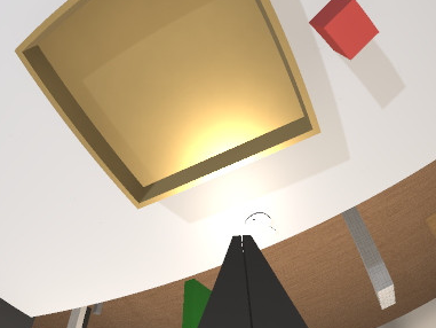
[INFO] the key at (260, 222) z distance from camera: 317 mm
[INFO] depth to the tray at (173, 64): 211 mm
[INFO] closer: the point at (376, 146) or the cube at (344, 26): The cube at (344, 26)
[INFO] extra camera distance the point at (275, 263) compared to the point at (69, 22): 1733 mm
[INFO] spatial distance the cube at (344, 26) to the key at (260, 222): 228 mm
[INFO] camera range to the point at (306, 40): 203 mm
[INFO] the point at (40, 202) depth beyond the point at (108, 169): 62 mm
